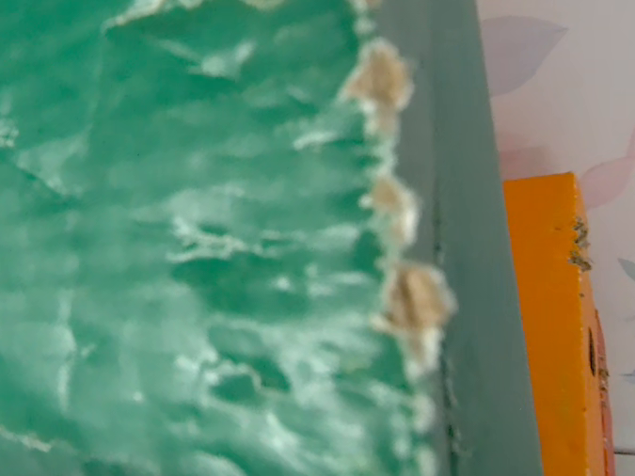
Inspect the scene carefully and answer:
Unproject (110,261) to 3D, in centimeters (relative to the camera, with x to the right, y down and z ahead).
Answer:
(-2.6, 0.3, 7.5)

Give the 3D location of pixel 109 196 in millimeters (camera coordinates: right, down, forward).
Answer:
(-25, -5, 73)

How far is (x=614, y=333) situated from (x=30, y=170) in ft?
1.72

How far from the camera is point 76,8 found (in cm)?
7.0

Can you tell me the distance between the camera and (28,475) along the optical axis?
0.09 meters

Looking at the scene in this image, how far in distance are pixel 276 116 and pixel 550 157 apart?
402 millimetres

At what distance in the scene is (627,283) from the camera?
1.619ft

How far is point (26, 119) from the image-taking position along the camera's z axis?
0.249 feet

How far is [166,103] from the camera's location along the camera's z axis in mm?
67

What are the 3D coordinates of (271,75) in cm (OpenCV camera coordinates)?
(-0.5, -1.6, 6.4)

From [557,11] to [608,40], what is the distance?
32 mm

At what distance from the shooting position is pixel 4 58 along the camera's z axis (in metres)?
0.08

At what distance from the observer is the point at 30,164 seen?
77 mm

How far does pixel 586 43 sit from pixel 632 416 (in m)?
0.34

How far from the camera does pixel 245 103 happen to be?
6.5cm

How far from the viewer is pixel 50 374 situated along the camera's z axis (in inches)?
3.30
